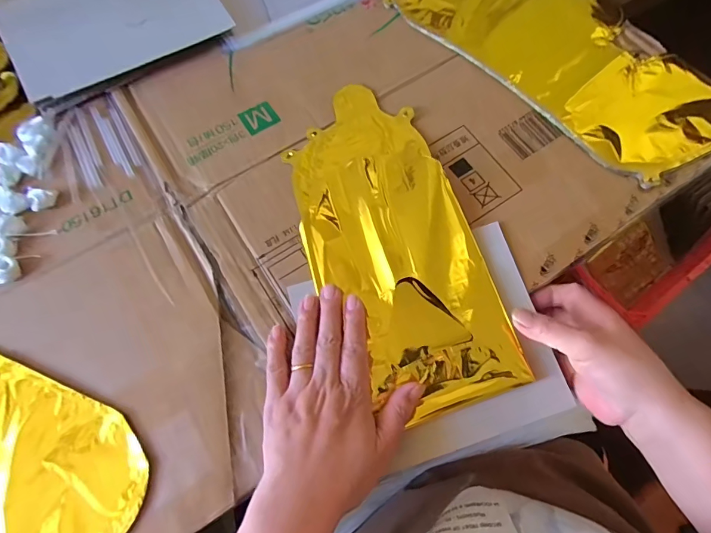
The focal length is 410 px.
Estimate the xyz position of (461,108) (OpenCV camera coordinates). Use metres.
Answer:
(0.109, -0.160, 0.401)

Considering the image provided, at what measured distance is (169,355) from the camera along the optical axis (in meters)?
0.34

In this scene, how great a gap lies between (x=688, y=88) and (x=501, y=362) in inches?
14.29

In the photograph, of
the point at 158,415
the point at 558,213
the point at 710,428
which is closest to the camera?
the point at 710,428

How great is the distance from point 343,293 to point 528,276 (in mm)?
158

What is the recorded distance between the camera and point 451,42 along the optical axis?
1.407 feet

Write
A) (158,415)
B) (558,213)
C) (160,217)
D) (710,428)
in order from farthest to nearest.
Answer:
(160,217)
(558,213)
(158,415)
(710,428)

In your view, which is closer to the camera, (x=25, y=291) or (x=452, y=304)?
(x=452, y=304)

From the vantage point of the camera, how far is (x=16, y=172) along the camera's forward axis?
1.376 feet

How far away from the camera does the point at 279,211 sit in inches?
14.96

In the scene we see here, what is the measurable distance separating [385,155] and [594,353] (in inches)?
9.56

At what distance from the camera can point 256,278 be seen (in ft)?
1.19

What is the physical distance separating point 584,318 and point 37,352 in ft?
1.43

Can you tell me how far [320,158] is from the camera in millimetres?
391

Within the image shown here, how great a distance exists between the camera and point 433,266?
33.9cm

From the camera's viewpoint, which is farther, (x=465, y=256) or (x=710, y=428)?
(x=465, y=256)

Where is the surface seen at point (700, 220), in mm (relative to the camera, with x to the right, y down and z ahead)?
(593, -79, 636)

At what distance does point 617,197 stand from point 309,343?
1.003 ft

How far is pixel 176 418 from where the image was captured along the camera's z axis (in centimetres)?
31.9

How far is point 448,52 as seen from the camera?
42.4cm

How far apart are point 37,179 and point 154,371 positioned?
23.3cm

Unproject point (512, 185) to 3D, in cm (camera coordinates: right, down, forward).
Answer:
(14.9, -7.7, 36.8)
